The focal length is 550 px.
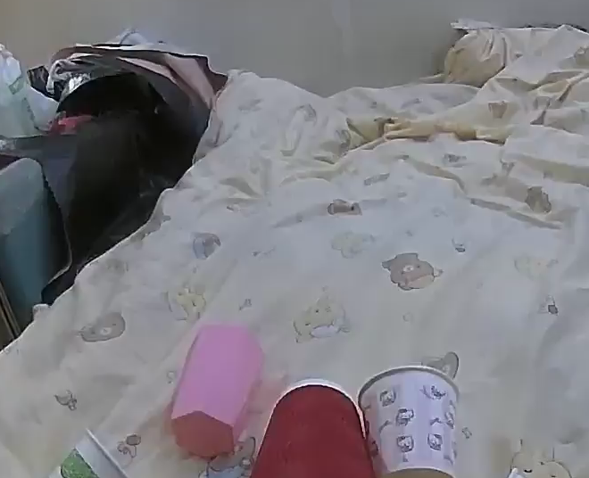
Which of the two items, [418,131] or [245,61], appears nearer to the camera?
[418,131]

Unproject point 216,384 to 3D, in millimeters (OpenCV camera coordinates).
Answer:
(-59, 106, 394)

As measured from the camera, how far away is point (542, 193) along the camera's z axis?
72.7 centimetres

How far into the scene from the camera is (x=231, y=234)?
2.366 ft

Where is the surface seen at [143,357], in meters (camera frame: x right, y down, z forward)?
(-0.146, 0.108, 0.506)

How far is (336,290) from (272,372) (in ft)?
0.450

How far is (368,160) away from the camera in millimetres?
1027

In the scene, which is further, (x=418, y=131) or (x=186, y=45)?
(x=186, y=45)

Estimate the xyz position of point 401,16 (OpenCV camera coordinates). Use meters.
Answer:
(0.305, -0.704, 1.586)

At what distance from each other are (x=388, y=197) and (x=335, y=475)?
0.590 meters

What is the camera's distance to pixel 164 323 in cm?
55.1

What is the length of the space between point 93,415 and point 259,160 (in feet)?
2.085

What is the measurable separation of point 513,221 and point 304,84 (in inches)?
44.25

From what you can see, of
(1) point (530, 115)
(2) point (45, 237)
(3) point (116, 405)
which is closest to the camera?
(3) point (116, 405)

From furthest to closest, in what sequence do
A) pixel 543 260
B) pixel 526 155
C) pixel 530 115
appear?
1. pixel 530 115
2. pixel 526 155
3. pixel 543 260

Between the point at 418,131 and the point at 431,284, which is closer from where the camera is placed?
the point at 431,284

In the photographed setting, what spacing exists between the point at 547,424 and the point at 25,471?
15.70 inches

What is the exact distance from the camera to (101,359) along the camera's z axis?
19.08 inches

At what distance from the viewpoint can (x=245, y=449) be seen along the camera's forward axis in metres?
0.377

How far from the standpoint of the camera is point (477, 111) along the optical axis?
1.162 metres

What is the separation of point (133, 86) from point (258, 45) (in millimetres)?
525

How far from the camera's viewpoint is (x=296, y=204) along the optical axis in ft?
2.585

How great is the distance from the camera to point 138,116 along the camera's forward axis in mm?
1201
